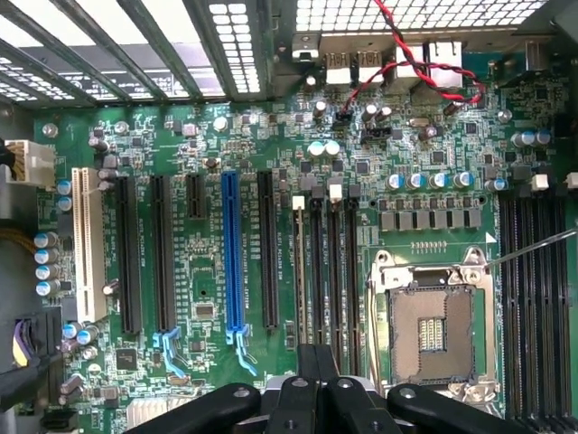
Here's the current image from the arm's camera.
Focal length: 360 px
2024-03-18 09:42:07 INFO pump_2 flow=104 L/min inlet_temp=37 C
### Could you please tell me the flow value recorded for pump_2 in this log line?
104 L/min

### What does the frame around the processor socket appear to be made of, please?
It appears to be made of metal.

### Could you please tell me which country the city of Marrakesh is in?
Morocco

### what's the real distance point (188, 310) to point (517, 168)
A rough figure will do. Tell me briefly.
I'd say 8 in.

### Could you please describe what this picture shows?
It shows the inside of a computer case with a green circuit board full of slots and connectors, and a black gripper reaching in from the bottom edge.

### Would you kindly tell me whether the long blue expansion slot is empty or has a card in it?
It is empty.

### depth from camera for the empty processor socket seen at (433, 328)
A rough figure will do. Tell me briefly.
8 in, roughly.

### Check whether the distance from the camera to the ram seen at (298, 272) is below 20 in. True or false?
True.

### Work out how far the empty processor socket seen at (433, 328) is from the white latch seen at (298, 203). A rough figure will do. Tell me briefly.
Best guess: 4 in.

